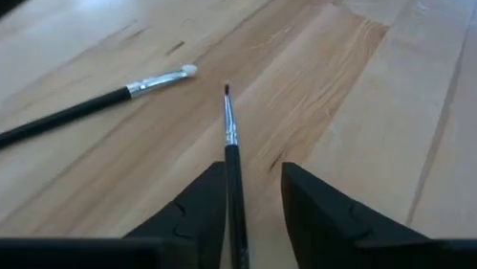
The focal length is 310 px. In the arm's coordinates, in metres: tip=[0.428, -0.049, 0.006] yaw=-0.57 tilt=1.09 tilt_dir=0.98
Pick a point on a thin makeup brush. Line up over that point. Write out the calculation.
Thin makeup brush: pixel (232, 153)
Going straight down, the gripper lands at: (251, 203)
Error right in the image ≈ -0.008 m
Error up in the image ≈ 0.022 m
Image right, in the arm's axes = (cos(yaw), sin(yaw)) = (cos(-0.57), sin(-0.57)) = (0.842, -0.540)
Image up, in the arm's axes = (-sin(yaw), cos(yaw)) = (0.540, 0.842)
Move = error right × image right + error up × image up = -0.008 × (0.842, -0.540) + 0.022 × (0.540, 0.842) = (0.005, 0.023) m
New position = tip + move = (0.428, -0.049) + (0.005, 0.023) = (0.433, -0.026) m
Length of the move = √(0.005² + 0.023²) = 0.024 m
Lined up to begin with (within 0.02 m)? 0.024 ≥ 0.02, so no
